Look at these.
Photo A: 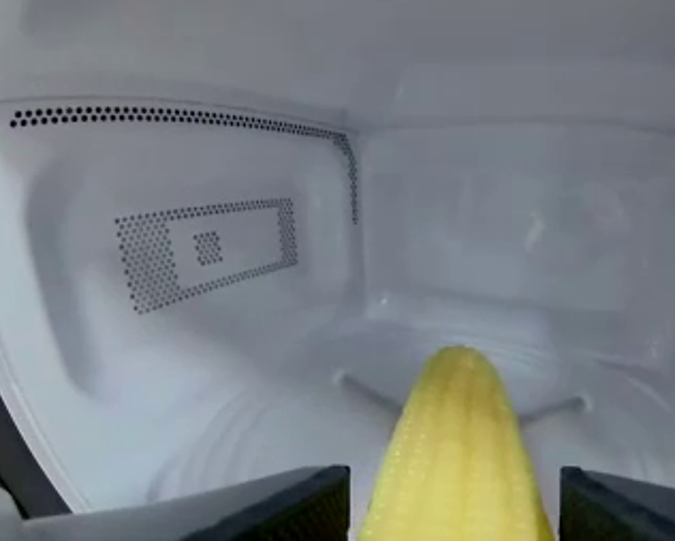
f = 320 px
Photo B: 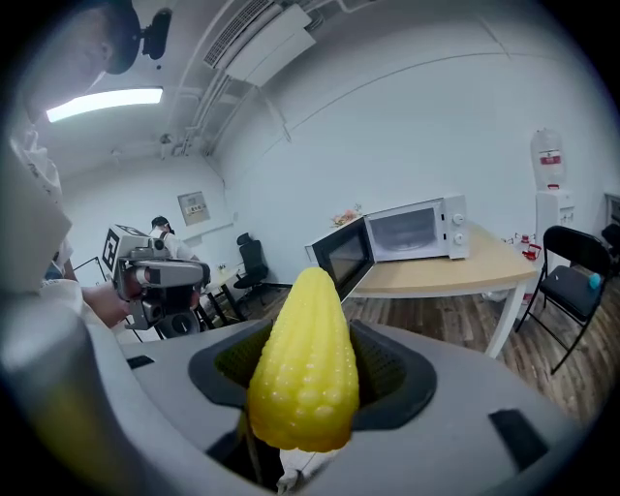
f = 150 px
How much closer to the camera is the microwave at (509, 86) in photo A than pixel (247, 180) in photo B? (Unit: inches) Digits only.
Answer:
77.9
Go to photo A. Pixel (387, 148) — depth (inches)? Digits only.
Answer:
10.4
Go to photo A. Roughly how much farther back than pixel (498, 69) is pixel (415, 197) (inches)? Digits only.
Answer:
4.3
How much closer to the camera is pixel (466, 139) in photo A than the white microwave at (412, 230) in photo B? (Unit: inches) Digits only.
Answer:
20.7
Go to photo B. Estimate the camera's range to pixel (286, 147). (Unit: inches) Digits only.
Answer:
62.7
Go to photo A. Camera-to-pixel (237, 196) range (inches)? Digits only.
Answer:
9.1
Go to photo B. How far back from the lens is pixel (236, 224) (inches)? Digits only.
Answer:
105.3
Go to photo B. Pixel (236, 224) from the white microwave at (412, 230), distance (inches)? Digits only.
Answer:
111.3
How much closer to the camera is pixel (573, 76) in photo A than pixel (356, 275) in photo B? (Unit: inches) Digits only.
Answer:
16.9
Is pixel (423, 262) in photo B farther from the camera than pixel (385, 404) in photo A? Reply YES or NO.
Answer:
YES.
